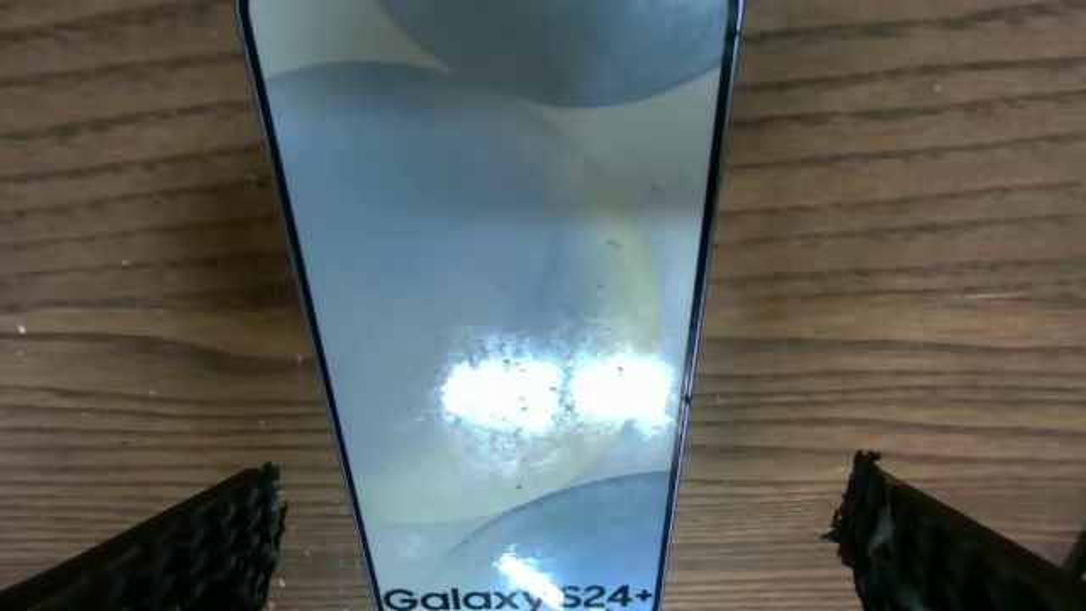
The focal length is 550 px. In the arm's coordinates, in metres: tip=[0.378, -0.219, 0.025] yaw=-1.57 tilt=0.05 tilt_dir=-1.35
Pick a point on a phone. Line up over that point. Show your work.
Phone: pixel (496, 129)
Where the gripper would land: (535, 421)
Offset right in the image ≈ -0.007 m
Offset up in the image ≈ 0.059 m
Image right, in the arm's axes = (cos(yaw), sin(yaw)) = (cos(-1.57), sin(-1.57)) = (0.001, -1.000)
Image up, in the arm's axes = (-sin(yaw), cos(yaw)) = (1.000, 0.001)
Move = offset right · image right + offset up · image up = -0.007 · (0.001, -1.000) + 0.059 · (1.000, 0.001) = (0.059, 0.007) m
Target = tip + move = (0.378, -0.219) + (0.059, 0.007) = (0.437, -0.212) m
Distance to move = √(0.059² + 0.007²) = 0.059 m
Lined up already (within 0.02 m)? 0.059 ≥ 0.02, so no
